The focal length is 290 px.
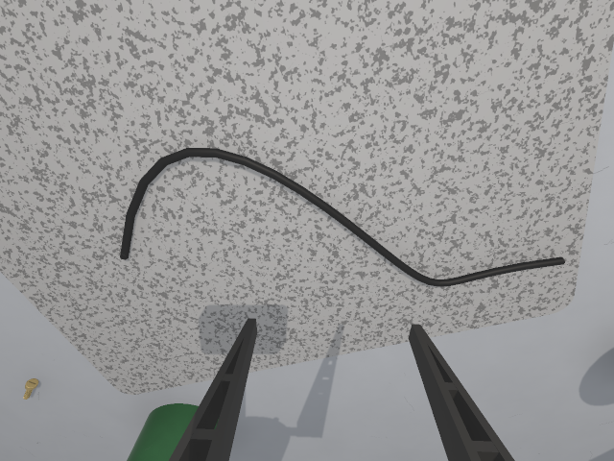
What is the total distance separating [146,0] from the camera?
5.55 inches

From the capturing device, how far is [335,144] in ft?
0.564

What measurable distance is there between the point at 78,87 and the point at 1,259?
155 millimetres

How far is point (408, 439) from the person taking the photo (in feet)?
1.068

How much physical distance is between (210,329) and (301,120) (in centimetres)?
18.8

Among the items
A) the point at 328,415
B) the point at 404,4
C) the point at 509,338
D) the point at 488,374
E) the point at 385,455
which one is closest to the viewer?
the point at 404,4

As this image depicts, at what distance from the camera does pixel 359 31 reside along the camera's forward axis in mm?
145

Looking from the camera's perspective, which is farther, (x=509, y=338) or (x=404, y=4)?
(x=509, y=338)

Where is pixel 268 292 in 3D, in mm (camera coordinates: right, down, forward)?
(-31, 49, 226)

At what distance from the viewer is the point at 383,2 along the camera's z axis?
0.459ft

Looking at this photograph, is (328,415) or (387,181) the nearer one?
(387,181)

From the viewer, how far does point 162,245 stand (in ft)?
0.680

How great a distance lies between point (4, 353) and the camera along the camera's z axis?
0.883 ft

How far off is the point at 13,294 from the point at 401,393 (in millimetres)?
357

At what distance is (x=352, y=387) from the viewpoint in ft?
0.930

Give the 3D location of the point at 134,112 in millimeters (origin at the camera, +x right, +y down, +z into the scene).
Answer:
(-100, -68, 166)

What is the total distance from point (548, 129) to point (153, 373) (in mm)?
365
